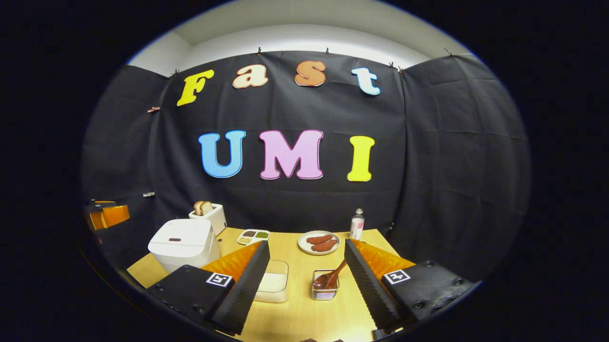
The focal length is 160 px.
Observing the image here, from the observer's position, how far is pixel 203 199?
807 millimetres

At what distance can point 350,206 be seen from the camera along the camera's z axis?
0.914m

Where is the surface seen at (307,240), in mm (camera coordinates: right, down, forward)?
(6, 375, 702)

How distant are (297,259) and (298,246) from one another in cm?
10.8

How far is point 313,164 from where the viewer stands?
864 mm

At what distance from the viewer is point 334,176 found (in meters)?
0.882

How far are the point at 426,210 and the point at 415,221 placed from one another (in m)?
0.125

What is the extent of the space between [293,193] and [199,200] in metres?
0.620

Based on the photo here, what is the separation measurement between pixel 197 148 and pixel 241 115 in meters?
0.362

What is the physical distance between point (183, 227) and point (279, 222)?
1.877ft

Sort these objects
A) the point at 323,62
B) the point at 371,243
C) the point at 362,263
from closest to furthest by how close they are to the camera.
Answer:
1. the point at 362,263
2. the point at 371,243
3. the point at 323,62

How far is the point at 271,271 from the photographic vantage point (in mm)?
453

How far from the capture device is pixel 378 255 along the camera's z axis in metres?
0.095

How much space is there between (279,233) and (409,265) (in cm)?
80.2

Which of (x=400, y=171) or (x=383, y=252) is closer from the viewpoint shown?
(x=383, y=252)

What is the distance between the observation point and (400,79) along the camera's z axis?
836 millimetres

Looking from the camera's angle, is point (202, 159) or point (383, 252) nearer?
point (383, 252)

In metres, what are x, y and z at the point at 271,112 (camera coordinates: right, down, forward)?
(-0.196, -0.399, 0.789)

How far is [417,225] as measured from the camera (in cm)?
74.1

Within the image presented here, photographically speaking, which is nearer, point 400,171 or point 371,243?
point 371,243

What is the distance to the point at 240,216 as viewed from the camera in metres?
0.868

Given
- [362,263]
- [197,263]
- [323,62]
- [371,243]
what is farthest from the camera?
[323,62]

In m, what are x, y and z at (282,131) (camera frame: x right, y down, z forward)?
(-0.134, -0.274, 0.814)
